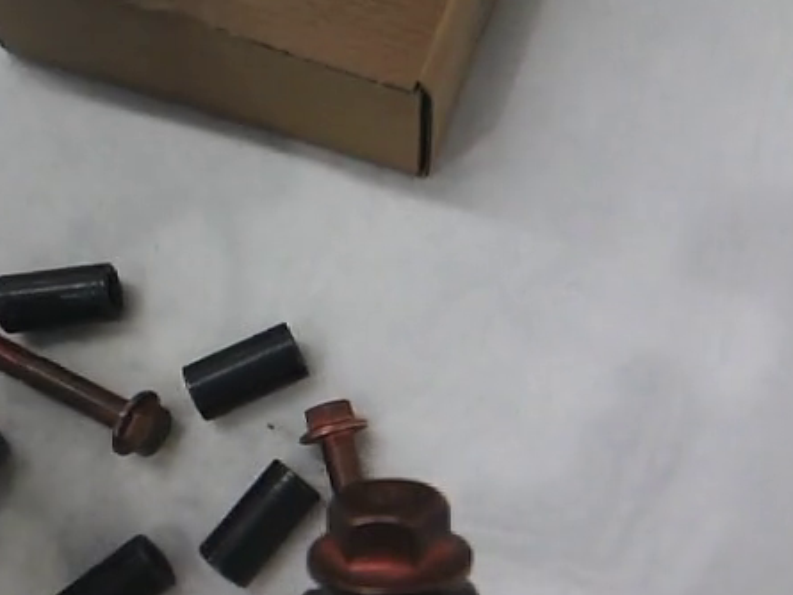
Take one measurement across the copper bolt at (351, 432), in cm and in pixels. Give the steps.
True size ≈ 1.5 cm
Edges: (323, 451), (367, 423)
Size in pixels = √((367 − 323)² + (451 − 423)²) = 52 px
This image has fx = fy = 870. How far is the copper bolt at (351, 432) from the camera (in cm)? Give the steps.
Depth = focal length × true size / size in pixels = 870 × 1.5 / 52 = 25.1 cm
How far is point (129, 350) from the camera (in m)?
0.259
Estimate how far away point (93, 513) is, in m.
0.251
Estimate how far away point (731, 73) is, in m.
0.267
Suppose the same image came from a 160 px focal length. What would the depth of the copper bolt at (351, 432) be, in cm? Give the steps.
Depth = focal length × true size / size in pixels = 160 × 1.5 / 52 = 4.6 cm
